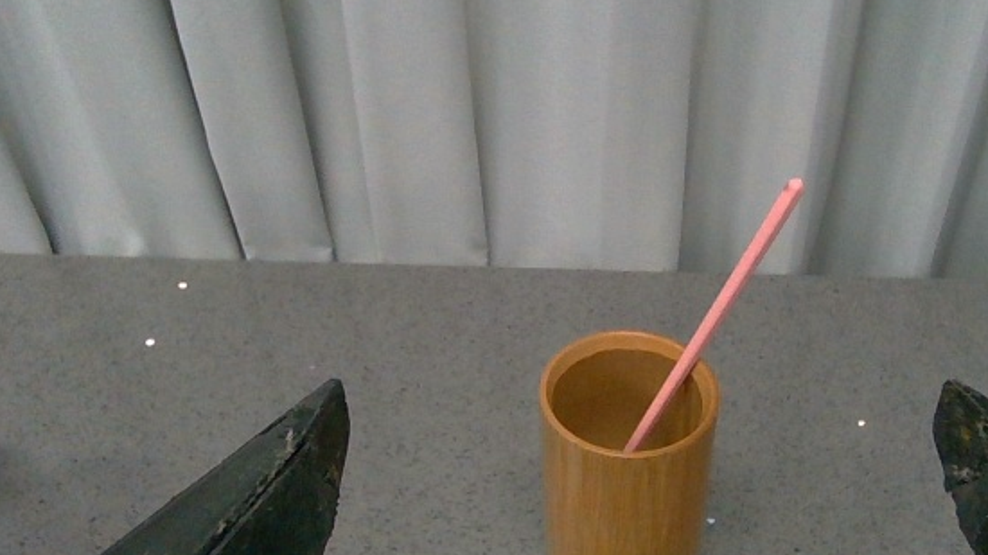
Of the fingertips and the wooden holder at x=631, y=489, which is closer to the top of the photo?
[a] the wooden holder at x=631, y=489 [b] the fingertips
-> [b]
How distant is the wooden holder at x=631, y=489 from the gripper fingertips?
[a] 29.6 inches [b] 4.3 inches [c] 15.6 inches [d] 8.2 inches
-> [d]
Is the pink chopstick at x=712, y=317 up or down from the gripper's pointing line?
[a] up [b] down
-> [b]
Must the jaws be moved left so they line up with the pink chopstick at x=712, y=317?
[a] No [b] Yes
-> [a]
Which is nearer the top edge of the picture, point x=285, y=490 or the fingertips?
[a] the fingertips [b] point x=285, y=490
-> [a]
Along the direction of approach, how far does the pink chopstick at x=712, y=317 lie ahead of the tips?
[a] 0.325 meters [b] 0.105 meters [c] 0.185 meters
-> [c]
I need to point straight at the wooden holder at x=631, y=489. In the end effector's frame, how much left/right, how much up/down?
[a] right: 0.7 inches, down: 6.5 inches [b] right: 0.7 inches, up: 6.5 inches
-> [a]
